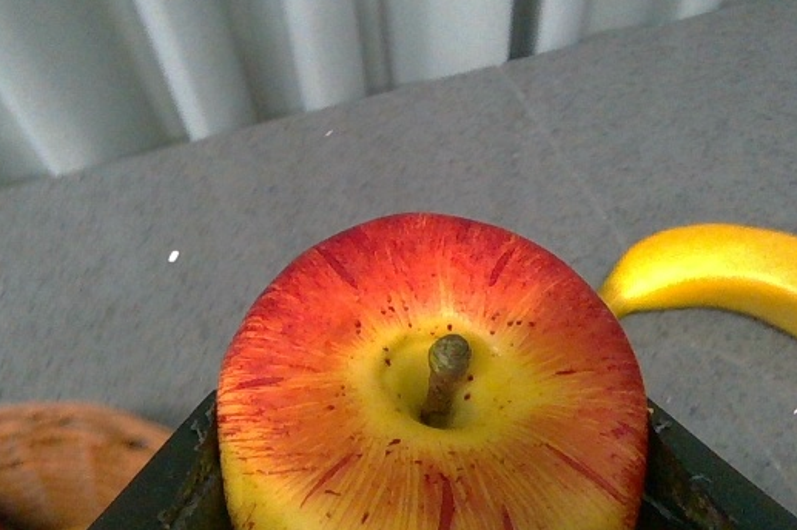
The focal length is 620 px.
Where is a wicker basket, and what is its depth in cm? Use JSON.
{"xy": [45, 464], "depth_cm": 22.7}
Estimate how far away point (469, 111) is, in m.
0.431
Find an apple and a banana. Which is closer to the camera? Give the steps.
Apple: at (433, 402), depth ~ 8.7 cm
Banana: at (776, 276), depth ~ 27.9 cm
Depths: 8.7 < 27.9
Answer: apple
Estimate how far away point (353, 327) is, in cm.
8.8
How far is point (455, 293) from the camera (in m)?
0.091
